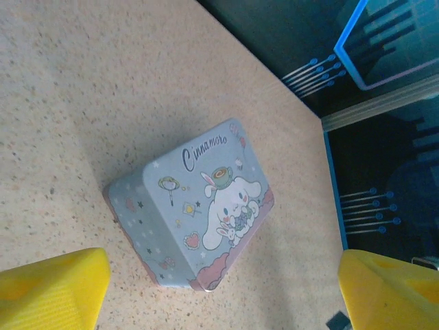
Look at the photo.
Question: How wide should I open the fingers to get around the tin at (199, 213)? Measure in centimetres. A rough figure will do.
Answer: approx. 13 centimetres

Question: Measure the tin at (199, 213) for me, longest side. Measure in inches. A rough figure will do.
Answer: approx. 7 inches

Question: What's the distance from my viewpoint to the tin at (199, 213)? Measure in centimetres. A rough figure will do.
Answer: approx. 25 centimetres

